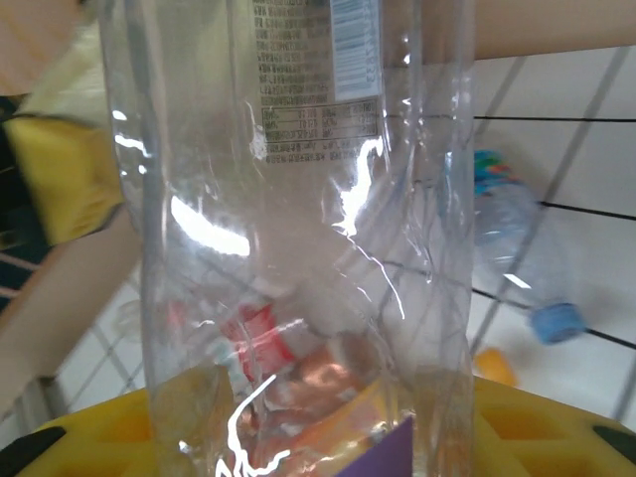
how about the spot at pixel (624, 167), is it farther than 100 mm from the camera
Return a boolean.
true
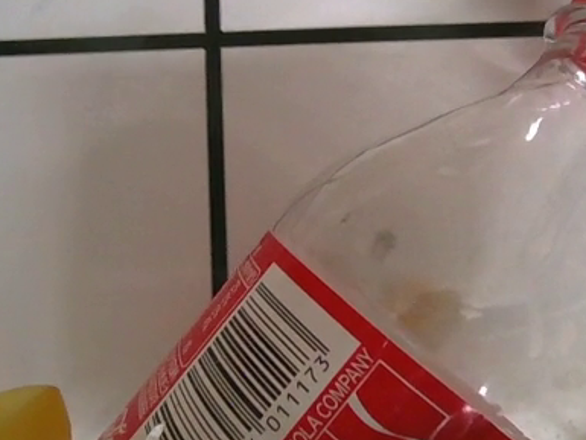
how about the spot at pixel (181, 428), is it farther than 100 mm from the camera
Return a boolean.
false
